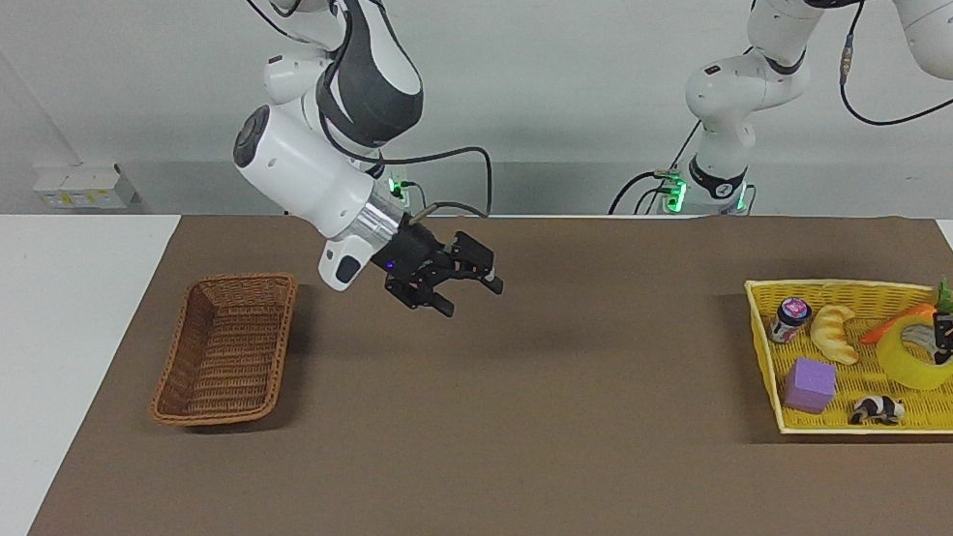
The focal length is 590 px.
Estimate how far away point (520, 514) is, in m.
0.878
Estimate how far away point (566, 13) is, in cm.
153.4
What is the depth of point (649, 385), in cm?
101.2
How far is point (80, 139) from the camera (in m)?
1.792
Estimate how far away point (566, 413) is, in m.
0.976
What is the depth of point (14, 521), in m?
0.862
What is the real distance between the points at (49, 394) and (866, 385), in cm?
136.7
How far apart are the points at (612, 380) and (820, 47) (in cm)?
122.3
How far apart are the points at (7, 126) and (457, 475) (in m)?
1.838
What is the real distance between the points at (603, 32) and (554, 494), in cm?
124.3
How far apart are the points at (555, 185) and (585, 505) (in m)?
1.334
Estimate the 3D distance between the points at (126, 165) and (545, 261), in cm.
153.1
